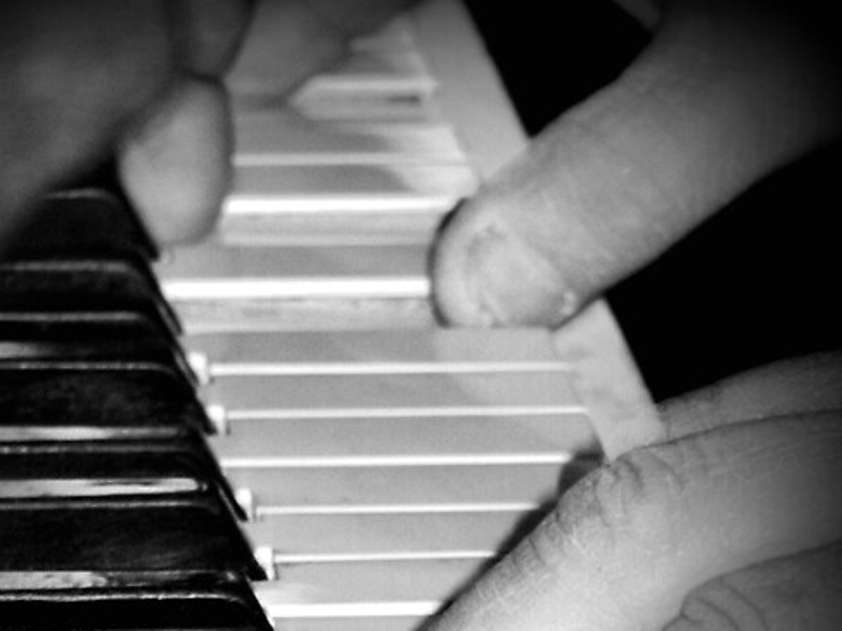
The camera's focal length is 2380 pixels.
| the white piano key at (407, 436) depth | 0.32 m |
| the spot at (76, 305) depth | 0.32 m |
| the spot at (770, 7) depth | 0.30 m |
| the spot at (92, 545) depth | 0.29 m |
